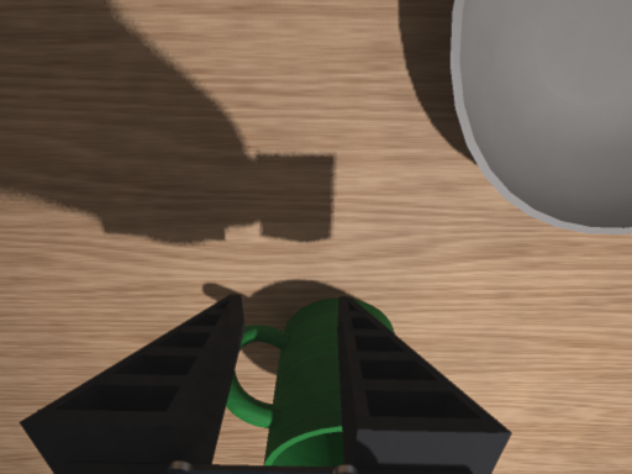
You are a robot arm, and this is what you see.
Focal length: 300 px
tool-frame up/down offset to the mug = Down: 1.7 in
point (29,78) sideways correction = Left: 4.8 in
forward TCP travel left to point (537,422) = 2.3 in
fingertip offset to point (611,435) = Right: 10.2 in; down: 7.0 in; forward: 2.3 in
